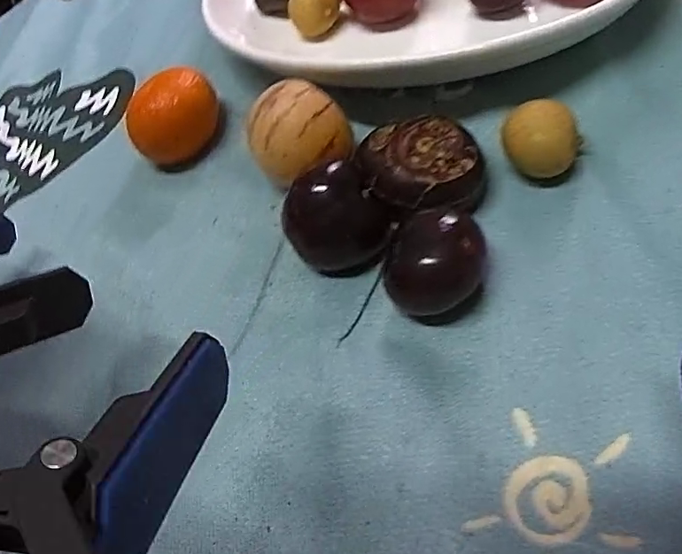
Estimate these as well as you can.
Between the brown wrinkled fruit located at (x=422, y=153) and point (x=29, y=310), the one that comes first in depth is point (x=29, y=310).
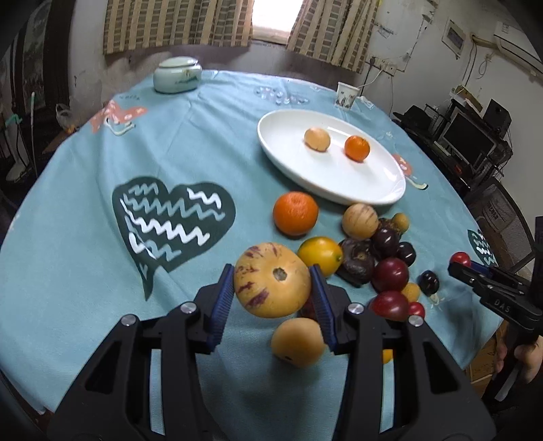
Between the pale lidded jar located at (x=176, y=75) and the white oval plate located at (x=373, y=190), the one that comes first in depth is the white oval plate.
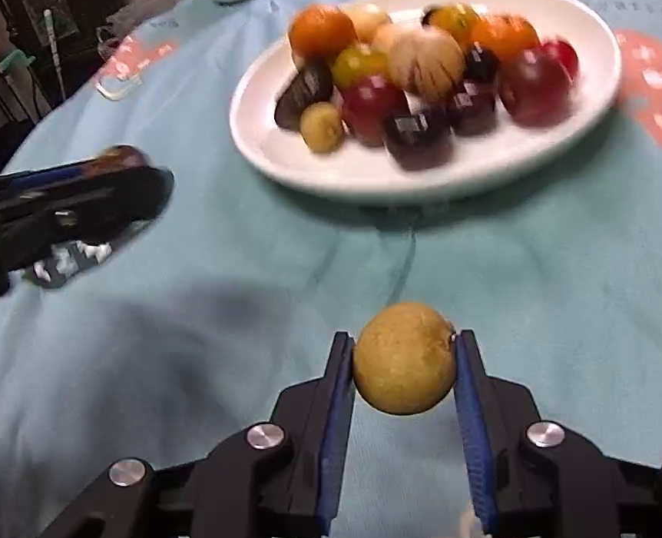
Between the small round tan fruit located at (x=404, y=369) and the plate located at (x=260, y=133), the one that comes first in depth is the small round tan fruit.
